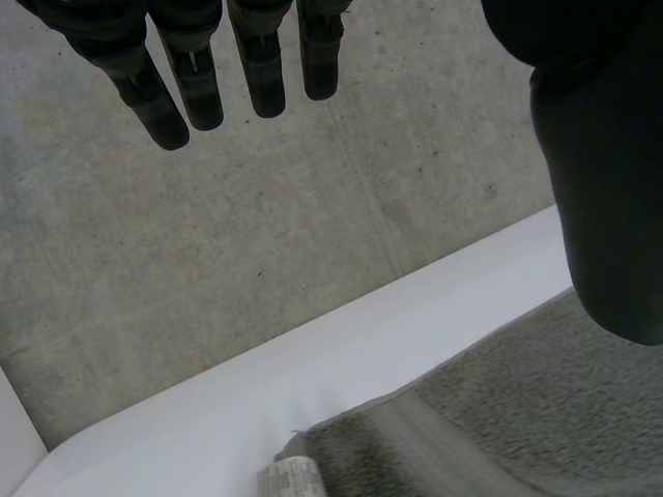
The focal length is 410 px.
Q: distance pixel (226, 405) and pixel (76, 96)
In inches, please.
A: 17.8 in
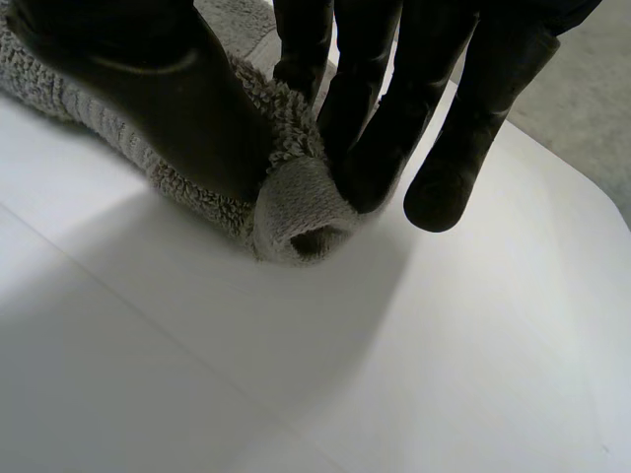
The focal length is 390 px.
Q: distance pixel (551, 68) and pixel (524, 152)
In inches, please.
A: 5.0 in
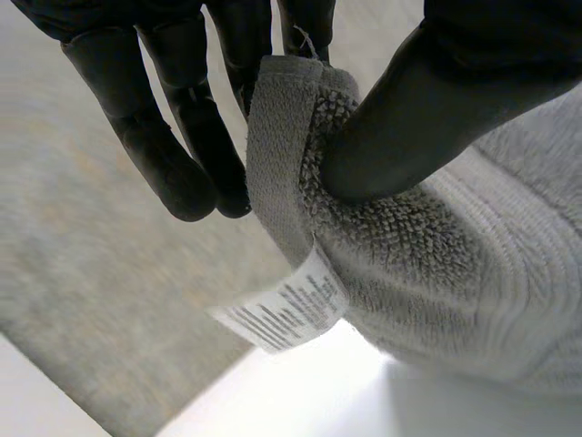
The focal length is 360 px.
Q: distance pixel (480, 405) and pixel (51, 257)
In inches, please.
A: 24.8 in
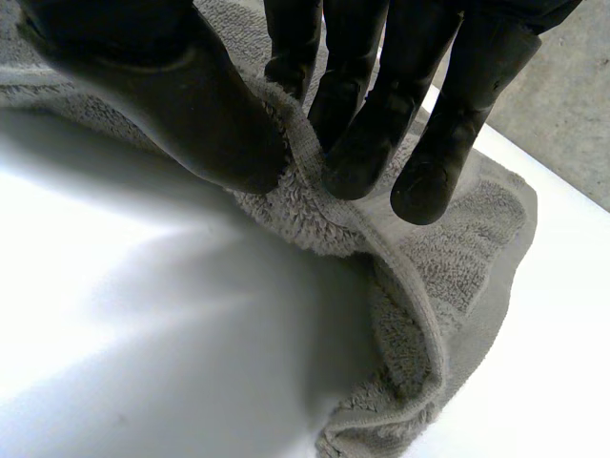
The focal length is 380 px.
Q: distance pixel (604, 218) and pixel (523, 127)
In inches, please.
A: 7.2 in
